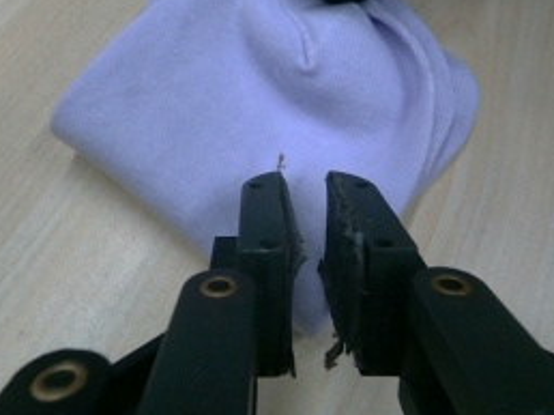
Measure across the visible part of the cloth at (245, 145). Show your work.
True size ≈ 7.5 cm
Edge pixels: (178, 230), (358, 5)
Size in pixels = √((358 - 178)² + (230 - 5)²) = 288 px
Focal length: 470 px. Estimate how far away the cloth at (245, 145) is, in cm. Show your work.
Depth = focal length × true size / size in pixels = 470 × 7.5 / 288 = 12.2 cm
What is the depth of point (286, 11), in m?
0.120
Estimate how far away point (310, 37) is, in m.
0.117
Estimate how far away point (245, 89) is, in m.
0.120
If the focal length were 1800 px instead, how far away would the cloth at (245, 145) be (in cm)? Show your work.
Depth = focal length × true size / size in pixels = 1800 × 7.5 / 288 = 46.9 cm
